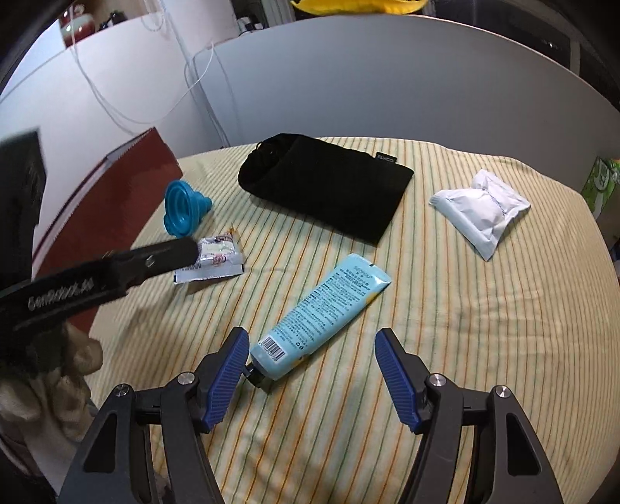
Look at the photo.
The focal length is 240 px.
- camera-to-spot at [257, 385] distance: 12.6 centimeters
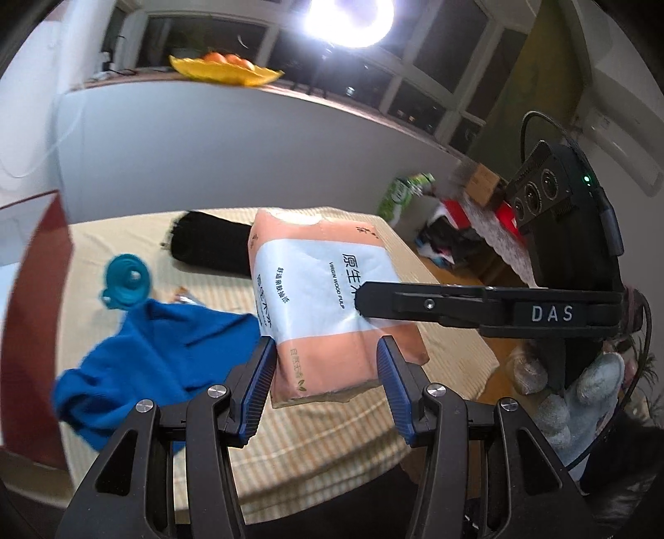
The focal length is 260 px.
- camera-to-spot at [248, 398] distance: 7.4 centimeters
